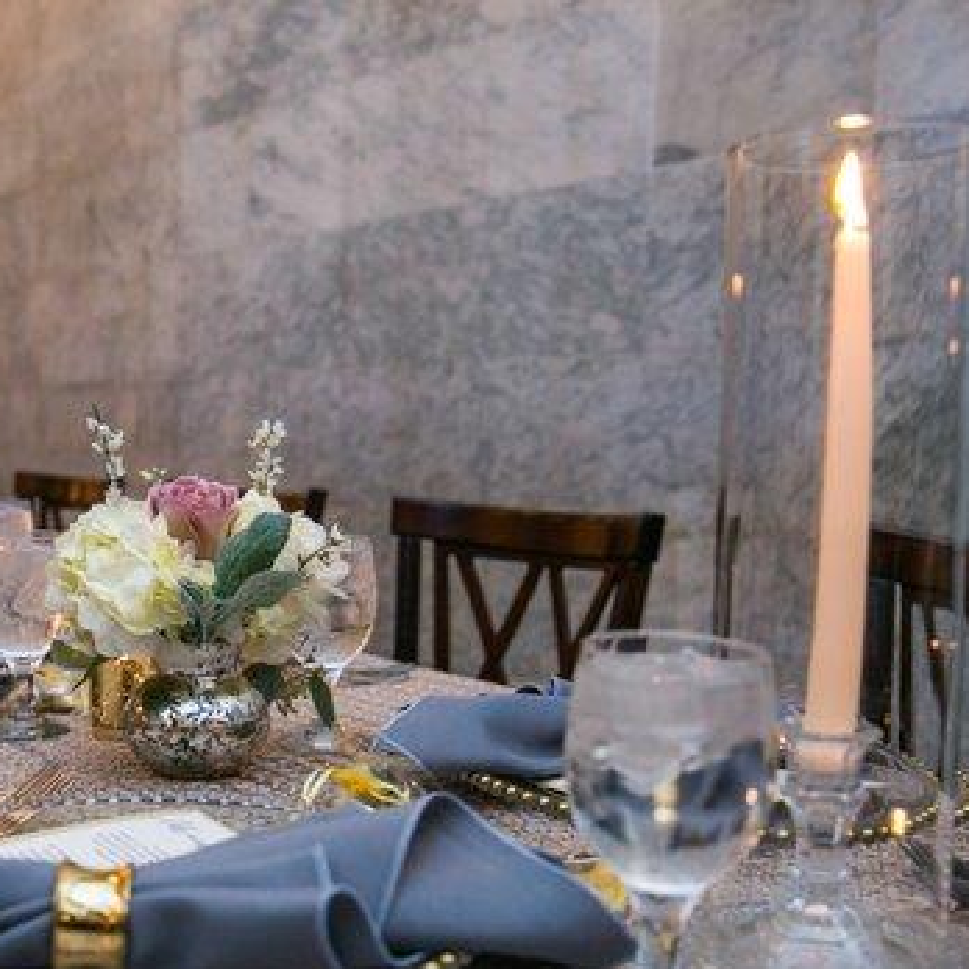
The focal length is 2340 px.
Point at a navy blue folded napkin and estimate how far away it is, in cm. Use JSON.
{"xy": [257, 906], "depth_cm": 99.2}
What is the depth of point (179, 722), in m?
1.41
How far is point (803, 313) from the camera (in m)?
1.14
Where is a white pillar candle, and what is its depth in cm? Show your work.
Position in the image: (845, 474)
Opposite edges: (833, 730), (856, 157)
Apparent span = sqrt((856 - 833)**2 + (730 - 157)**2) = 573 px
Actual span ~ 27.3 cm
Distance = focal length * actual span / apparent span = 2340 * 27.3 / 573 = 111.5 cm
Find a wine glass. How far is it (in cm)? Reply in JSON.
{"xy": [666, 806], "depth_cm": 97.2}
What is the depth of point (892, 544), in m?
1.13
